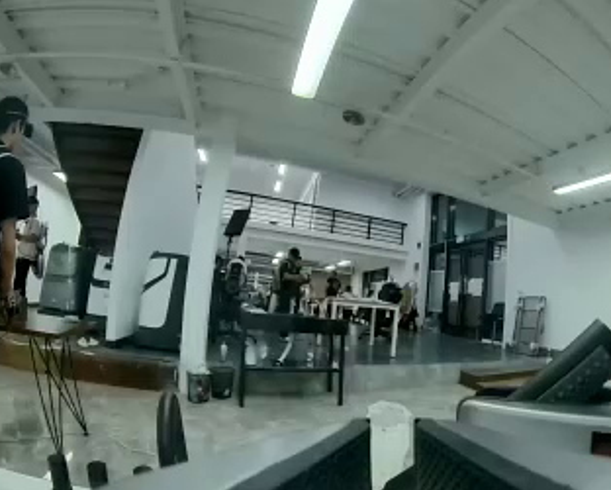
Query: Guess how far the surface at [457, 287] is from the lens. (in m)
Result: 5.151 m.
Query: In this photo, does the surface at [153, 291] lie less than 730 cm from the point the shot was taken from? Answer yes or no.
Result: Yes.
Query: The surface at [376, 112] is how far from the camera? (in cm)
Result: 248.8 cm.
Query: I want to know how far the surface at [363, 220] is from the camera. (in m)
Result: 5.975 m.
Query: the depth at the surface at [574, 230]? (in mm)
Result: 3640 mm.
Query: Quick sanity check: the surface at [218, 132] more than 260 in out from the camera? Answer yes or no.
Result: No.
